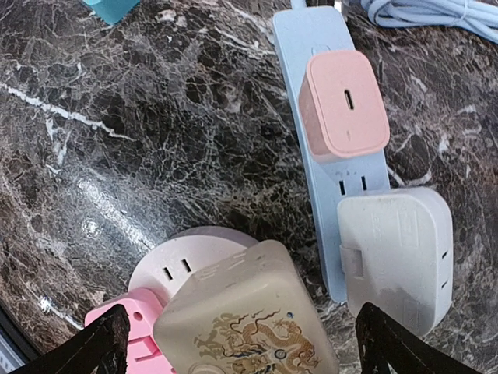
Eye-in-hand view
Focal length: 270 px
> Along the camera's left-right direction, which way would the beige plug at pixel (243,317) have to move to get closer to the pink plug at pixel (341,105): left or right?
right
> Using a heat-style depth colormap where near is light and far is dark, would the pale-blue power strip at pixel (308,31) or the beige plug at pixel (243,317) be the lighter patch? Answer the pale-blue power strip or the beige plug at pixel (243,317).
the beige plug
> Between saying the pink plug at pixel (341,105) is on the photo's right and saying it is on the photo's left, which is the mistake, the first or the second?
the second
> Does the beige plug at pixel (243,317) fail to be farther from the camera than the pale-blue power strip?
yes
